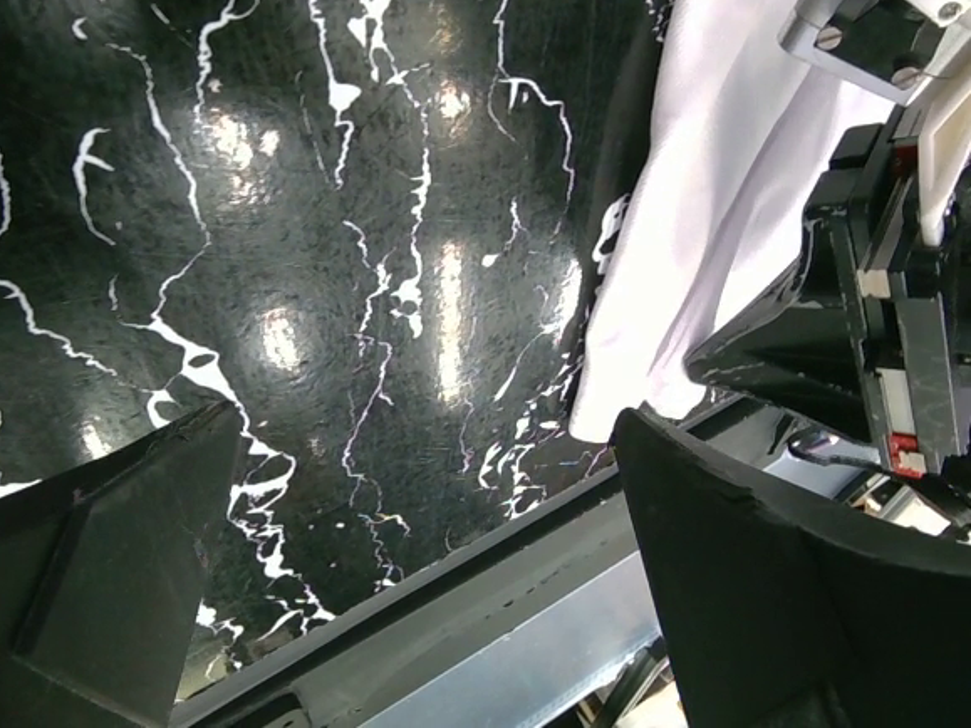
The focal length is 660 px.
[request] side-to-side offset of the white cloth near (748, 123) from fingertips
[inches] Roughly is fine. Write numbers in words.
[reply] five inches right
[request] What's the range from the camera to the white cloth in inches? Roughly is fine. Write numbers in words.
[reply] nine inches
